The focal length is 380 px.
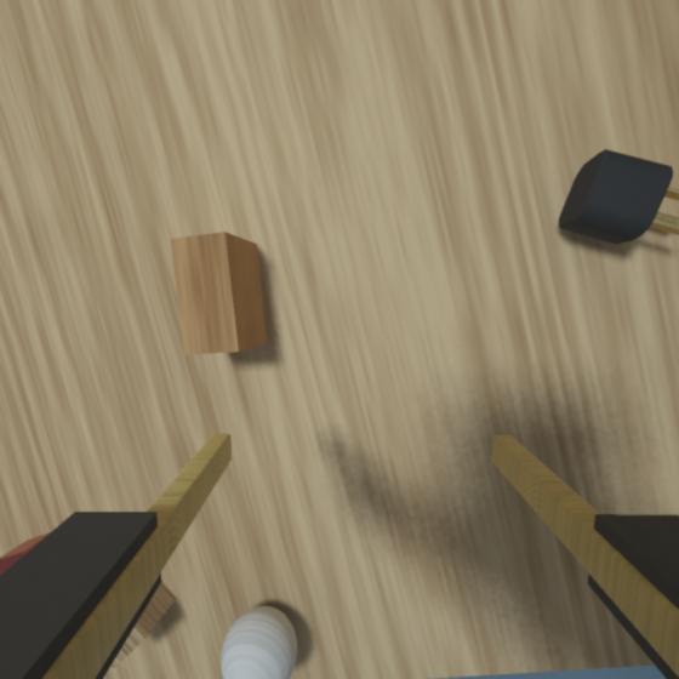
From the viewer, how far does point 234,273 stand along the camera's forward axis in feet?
0.557

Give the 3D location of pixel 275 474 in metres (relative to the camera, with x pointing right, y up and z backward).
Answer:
(-0.036, -0.076, -0.211)

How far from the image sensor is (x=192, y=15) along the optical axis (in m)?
0.192

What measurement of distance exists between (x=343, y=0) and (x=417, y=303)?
0.149 meters

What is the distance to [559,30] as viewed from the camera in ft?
0.544

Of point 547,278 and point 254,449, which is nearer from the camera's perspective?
point 547,278

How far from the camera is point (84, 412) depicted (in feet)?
0.748

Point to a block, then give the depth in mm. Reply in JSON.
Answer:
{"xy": [218, 294], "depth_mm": 167}

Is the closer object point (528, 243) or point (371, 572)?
point (528, 243)

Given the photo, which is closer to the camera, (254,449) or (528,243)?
(528,243)

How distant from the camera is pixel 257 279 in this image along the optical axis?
0.196 metres

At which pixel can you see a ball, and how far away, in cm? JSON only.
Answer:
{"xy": [260, 646], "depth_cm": 18.8}

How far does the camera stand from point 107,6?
0.199 m

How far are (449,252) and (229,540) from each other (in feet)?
0.663

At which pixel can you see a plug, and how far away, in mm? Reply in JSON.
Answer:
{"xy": [618, 198], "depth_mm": 145}

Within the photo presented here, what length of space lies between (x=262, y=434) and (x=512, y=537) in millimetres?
141

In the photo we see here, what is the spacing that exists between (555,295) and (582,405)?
5.5cm

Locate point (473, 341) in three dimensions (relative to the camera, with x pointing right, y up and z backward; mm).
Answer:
(66, -1, -186)

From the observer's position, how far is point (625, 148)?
16.6cm

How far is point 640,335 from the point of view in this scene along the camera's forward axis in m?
0.173
